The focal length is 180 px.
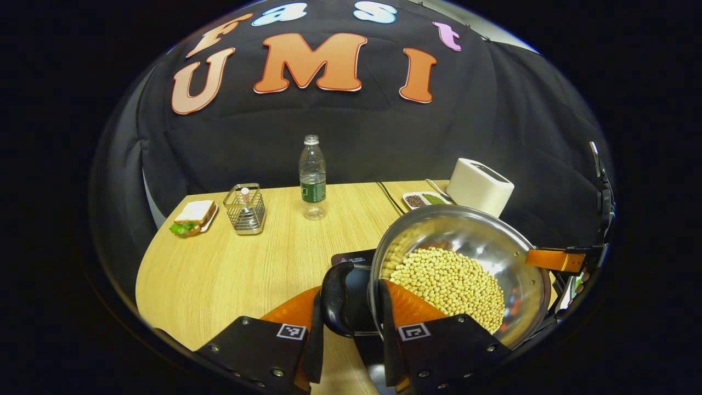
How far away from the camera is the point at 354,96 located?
1.680 feet

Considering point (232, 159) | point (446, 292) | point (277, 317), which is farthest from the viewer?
point (232, 159)

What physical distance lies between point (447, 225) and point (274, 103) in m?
0.63

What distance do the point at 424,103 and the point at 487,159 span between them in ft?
1.89

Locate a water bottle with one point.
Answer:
(312,179)

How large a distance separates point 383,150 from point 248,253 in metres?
0.61

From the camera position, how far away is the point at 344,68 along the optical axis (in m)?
0.43

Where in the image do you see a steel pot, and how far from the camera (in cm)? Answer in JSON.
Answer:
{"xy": [493, 236], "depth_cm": 20.9}

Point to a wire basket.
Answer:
(245,208)

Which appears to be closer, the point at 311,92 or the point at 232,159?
the point at 311,92

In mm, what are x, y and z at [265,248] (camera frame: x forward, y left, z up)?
(347, 188, -122)

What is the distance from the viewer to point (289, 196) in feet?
1.76

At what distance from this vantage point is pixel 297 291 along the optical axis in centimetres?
26.6

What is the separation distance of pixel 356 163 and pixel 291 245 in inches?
17.84

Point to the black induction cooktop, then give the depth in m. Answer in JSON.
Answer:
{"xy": [354, 257], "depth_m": 0.279}

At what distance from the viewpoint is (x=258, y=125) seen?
1.678 feet

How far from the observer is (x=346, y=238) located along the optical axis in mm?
396

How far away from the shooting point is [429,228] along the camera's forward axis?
0.23m

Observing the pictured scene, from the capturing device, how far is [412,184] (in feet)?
2.20

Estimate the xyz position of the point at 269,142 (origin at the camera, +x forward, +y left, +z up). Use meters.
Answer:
(0.565, 0.294, 0.241)

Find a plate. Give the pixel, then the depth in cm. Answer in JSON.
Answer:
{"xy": [207, 224], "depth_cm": 35.9}

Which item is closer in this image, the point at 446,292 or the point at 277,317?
the point at 277,317
